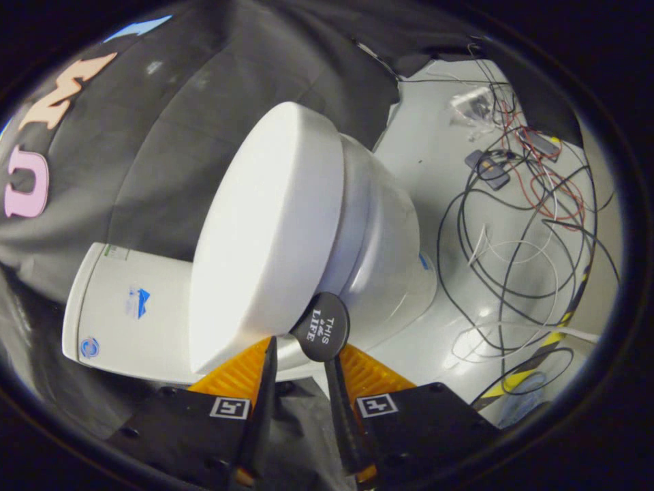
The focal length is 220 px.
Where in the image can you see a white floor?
(433, 136)

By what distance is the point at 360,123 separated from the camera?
2.211 ft

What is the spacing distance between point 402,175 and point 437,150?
14.0 cm

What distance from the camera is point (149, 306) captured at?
32.3 cm

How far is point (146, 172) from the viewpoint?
43.3 cm

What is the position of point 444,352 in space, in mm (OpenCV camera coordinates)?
(247, 242, 357)

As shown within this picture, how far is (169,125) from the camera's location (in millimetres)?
406

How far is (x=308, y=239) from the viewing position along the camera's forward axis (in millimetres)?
110

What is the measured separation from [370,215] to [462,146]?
52.8 cm

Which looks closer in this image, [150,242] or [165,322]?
[165,322]

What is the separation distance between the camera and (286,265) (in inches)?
4.26

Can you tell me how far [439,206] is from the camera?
47.2 cm

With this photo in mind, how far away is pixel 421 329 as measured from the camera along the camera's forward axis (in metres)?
0.42

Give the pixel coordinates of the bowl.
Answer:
(386, 232)

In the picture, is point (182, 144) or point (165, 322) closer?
point (165, 322)

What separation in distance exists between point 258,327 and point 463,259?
425mm

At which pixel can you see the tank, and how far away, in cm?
[133, 307], 29.4 cm

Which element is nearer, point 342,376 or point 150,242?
point 342,376

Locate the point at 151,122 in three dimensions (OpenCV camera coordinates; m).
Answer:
(-0.461, -0.403, 0.370)

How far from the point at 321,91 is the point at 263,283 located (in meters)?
0.76
